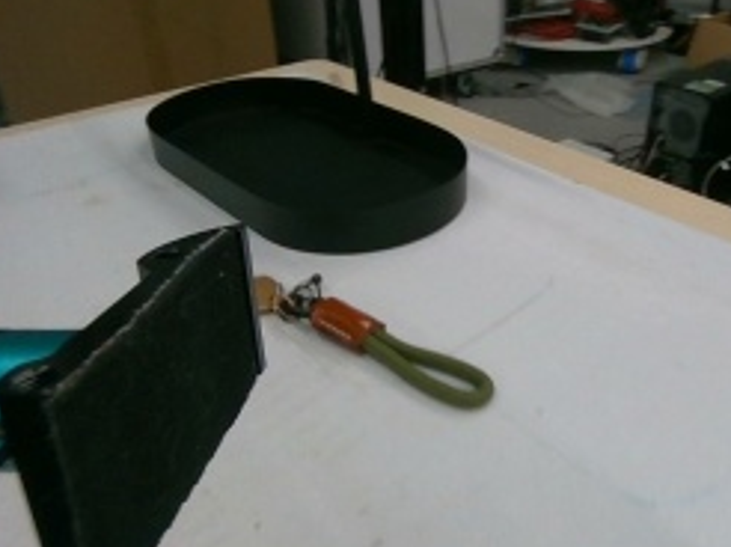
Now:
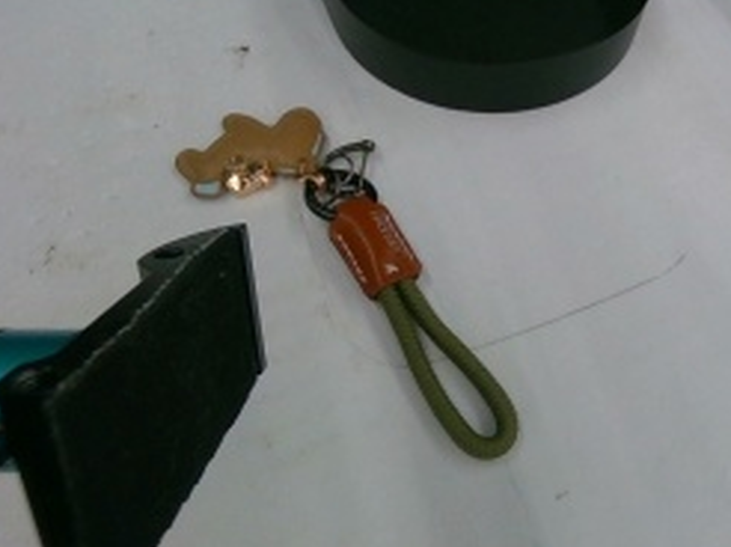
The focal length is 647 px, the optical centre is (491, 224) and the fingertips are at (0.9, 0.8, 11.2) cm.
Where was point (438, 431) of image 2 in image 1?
[436, 404]
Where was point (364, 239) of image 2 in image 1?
[338, 317]
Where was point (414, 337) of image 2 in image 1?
[398, 356]
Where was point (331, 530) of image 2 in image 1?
[388, 480]
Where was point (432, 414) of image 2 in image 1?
[427, 396]
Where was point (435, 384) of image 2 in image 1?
[422, 377]
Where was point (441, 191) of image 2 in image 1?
[377, 292]
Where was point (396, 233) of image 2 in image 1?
[360, 310]
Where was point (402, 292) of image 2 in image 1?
[379, 337]
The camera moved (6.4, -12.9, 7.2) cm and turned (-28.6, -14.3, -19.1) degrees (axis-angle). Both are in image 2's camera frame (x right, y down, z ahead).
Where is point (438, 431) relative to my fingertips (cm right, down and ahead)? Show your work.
Match in image 1: (436, 404)
Lens distortion: small
Corrected for the turn = (436, 404) rotated by (28.6, 14.3, 19.1) degrees = (598, 78)
Shift in y = 78 − 431 = -353 px
Pixels from centre = 78 − 224 = -146 px
Depth = (focal length × move down − pixels from centre × move ahead) / shift = (647 × (-12.9) − (-146) × 7.2) / (-353) = (-8346.3 − (-1051.2)) / (-353) = -7295.1 / (-353) = 20.7 cm
Right of the camera = (x − centre x) × depth / focal length = (438 − 491) × 20.7 / 647 = -1.7 cm
Down from the camera = (y − centre y) × depth / focal length = (431 − 224) × 20.7 / 647 = 6.6 cm
Offset = (right, down, depth) − fingertips = (-1.7, 6.6, 20.7) − (0.9, 0.8, 11.2) = (-2.6, 5.8, 9.5) cm
If I closed now, would that point be between the fingertips? no
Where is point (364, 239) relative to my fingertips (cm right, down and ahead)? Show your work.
Match in image 1: (338, 317)
Lens distortion: small
Corrected for the turn = (338, 317) rotated by (28.6, 14.3, 19.1) degrees = (532, -42)
Shift in y = -42 − 239 = -281 px
Pixels from centre = -42 − 224 = -266 px
Depth = (focal length × move down − pixels from centre × move ahead) / shift = (647 × (-12.9) − (-266) × 7.2) / (-281) = (-8346.3 − (-1915.2)) / (-281) = -6431.1 / (-281) = 22.9 cm
Right of the camera = (x − centre x) × depth / focal length = (364 − 491) × 22.9 / 647 = -4.5 cm
Down from the camera = (y − centre y) × depth / focal length = (239 − 224) × 22.9 / 647 = 0.5 cm
Offset = (right, down, depth) − fingertips = (-4.5, 0.5, 22.9) − (0.9, 0.8, 11.2) = (-5.4, -0.3, 11.7) cm
If I closed now, would that point be between the fingertips? no
